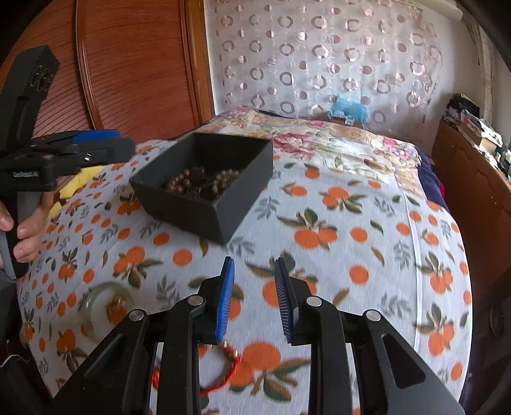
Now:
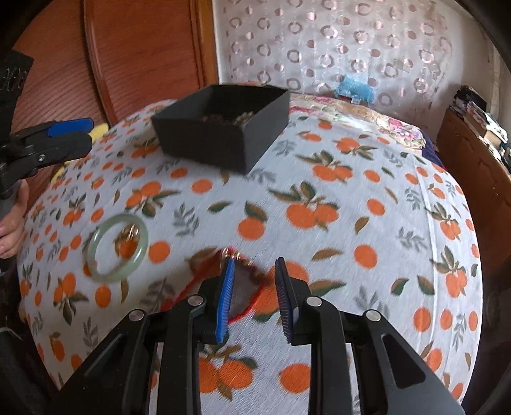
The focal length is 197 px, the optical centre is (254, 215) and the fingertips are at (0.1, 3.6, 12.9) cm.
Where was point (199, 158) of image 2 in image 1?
[179, 225]
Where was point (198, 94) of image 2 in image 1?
[179, 146]
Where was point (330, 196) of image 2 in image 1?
[310, 267]
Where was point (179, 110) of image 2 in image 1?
[159, 170]
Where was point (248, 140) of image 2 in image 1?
[222, 218]
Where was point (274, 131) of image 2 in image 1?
[255, 191]
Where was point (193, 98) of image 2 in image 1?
[174, 151]
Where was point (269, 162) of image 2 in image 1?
[250, 228]
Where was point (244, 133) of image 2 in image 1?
[217, 213]
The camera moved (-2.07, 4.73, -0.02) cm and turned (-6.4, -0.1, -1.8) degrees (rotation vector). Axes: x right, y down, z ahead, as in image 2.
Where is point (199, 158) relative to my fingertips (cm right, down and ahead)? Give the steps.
Same point in image 1: (179, 225)
Lens distortion: too large to triangulate
Estimated depth ≈ 20.2 cm
Right of the camera ≈ -5.9 cm
Down from the camera ≈ -6.2 cm
Offset = (right, down, depth) − fingertips = (-5.9, -6.2, 20.2) − (0.1, 3.6, 12.9) = (-6.0, -9.8, 7.3) cm
If I closed now, would that point be between the fingertips? no
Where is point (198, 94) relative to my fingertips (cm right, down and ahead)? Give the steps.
Same point in image 1: (179, 146)
Lens distortion: too large to triangulate
Estimated depth ≈ 23.6 cm
Right of the camera ≈ -8.0 cm
Down from the camera ≈ -17.3 cm
Offset = (right, down, depth) − fingertips = (-8.0, -17.3, 23.6) − (0.1, 3.6, 12.9) = (-8.1, -20.9, 10.7) cm
If I closed now, would that point be between the fingertips? no
